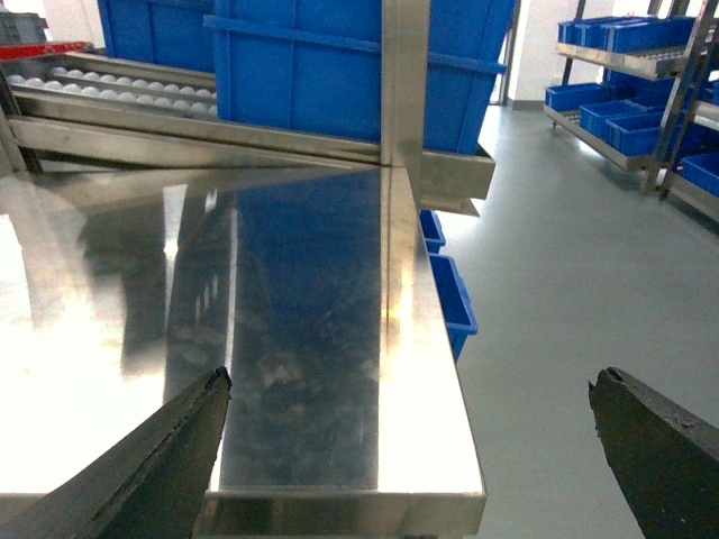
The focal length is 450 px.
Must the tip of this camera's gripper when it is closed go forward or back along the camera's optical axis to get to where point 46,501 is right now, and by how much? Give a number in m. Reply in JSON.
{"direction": "back", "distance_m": 0.037}

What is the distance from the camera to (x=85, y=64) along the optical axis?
1.080m

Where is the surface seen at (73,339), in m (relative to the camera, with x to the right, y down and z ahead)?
(-0.223, 0.045, 0.338)

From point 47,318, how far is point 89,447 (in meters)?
0.160

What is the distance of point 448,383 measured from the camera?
29.8cm

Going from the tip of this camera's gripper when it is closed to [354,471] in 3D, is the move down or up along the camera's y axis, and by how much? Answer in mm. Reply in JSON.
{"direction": "down", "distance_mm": 79}

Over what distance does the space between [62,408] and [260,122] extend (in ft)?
1.982

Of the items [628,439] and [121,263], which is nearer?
[628,439]

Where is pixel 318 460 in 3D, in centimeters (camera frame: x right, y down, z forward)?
(-2.7, 9.9, 24.6)

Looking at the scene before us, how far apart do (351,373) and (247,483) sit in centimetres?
9.9

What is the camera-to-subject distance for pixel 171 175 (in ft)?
2.273

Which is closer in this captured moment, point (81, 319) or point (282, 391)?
point (282, 391)

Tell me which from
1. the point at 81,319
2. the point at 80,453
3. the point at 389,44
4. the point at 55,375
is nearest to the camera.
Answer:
the point at 80,453

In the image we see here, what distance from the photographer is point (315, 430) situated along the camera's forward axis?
0.864 feet

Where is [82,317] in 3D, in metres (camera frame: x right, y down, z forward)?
(-0.232, 0.030, 0.363)

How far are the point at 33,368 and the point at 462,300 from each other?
936 millimetres

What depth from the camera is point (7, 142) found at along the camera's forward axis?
2.257 ft

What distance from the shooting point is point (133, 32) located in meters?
1.097

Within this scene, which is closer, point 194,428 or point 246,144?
point 194,428

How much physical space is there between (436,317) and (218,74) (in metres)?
0.599

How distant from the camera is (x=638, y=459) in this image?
3.33 inches

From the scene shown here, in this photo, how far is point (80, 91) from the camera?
89.8cm

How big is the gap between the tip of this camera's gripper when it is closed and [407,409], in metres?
0.186

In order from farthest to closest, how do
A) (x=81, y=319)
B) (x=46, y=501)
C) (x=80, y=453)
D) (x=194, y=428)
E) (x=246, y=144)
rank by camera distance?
(x=246, y=144), (x=81, y=319), (x=80, y=453), (x=194, y=428), (x=46, y=501)

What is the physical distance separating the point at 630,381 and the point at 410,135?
636 millimetres

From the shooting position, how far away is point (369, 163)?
750mm

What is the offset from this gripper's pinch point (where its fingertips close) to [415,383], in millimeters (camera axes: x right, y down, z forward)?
(22, 46, 196)
